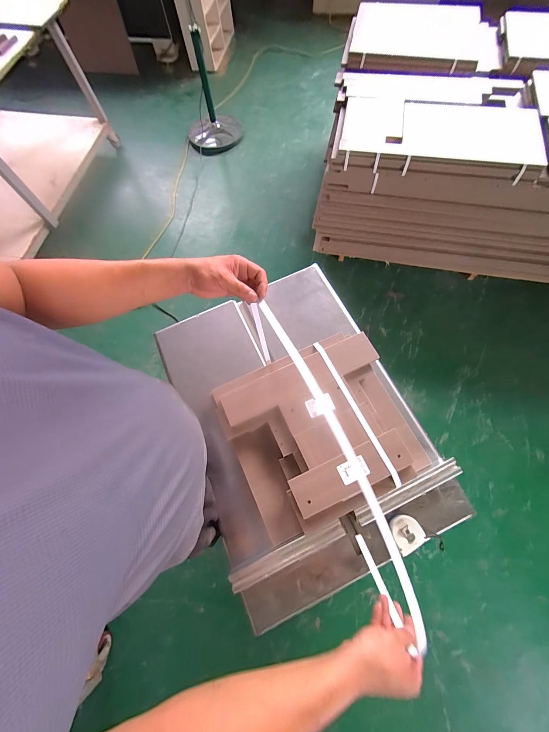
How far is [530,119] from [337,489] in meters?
2.016

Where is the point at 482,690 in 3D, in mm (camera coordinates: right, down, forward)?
(1007, 1572, 1354)

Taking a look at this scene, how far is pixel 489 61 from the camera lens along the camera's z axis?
5.740 ft

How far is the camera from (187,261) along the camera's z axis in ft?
1.460

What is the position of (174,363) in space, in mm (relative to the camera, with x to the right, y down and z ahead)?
(-281, -7, 789)

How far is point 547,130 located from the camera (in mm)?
1375

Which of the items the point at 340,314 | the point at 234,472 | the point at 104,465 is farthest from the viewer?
the point at 340,314

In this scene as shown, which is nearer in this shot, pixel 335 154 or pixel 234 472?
pixel 234 472

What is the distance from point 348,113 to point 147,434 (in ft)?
5.933

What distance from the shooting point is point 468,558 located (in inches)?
57.71

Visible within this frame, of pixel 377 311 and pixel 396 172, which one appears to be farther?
pixel 377 311

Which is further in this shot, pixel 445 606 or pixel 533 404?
pixel 533 404

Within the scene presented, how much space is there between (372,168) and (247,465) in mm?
1402

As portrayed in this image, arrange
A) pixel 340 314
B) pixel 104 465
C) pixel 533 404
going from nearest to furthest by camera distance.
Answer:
pixel 104 465 → pixel 340 314 → pixel 533 404

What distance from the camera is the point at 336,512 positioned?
0.609m

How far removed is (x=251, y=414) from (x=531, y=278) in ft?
7.323

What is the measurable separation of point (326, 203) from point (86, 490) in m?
1.703

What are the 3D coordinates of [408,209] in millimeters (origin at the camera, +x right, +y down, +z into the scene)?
(714, -838, 1496)

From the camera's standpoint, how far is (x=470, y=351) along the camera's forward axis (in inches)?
69.57

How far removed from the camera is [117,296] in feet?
1.398

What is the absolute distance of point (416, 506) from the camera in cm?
67.1

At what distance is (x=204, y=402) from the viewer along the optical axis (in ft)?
2.485

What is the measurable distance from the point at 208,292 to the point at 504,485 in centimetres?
188.6
